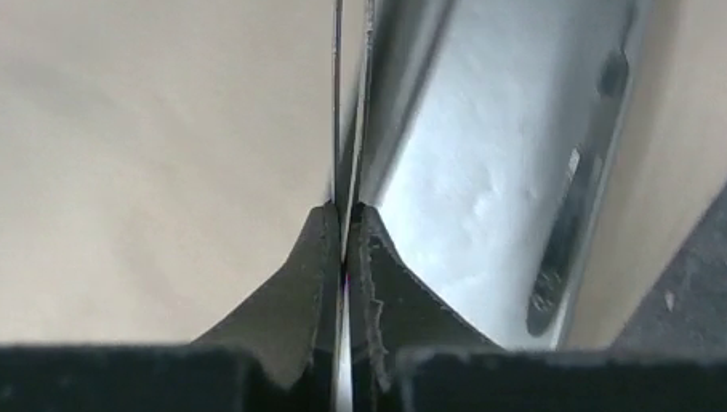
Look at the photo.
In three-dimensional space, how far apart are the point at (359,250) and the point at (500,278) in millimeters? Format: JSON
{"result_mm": 148}
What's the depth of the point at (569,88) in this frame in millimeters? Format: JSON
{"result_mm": 244}
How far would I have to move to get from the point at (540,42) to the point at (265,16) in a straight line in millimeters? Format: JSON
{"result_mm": 109}
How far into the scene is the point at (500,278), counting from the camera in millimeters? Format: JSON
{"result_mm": 252}
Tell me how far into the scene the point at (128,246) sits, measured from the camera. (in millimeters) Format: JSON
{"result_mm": 292}
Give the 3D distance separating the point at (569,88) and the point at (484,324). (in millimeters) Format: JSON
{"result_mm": 89}
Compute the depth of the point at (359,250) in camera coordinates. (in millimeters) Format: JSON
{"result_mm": 114}
